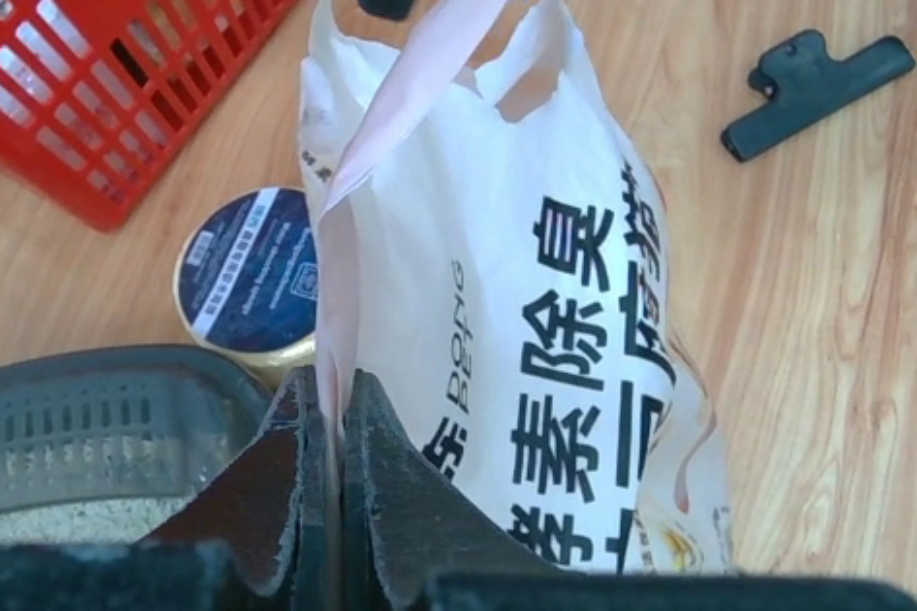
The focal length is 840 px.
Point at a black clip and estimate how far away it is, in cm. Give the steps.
Position in the image: (809, 84)
Edges: (785, 41), (826, 115)
Size in the image = sqrt((826 - 785)**2 + (115 - 41)**2) = 85 px
Actual size ~ 4.4 cm
Distance from the camera = focal length * actual size / size in the image = 840 * 4.4 / 85 = 43.5 cm
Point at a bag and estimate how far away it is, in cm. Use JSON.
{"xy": [479, 181], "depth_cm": 20.0}
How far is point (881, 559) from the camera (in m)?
0.342
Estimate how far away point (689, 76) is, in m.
0.458
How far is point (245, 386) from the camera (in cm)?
37.7
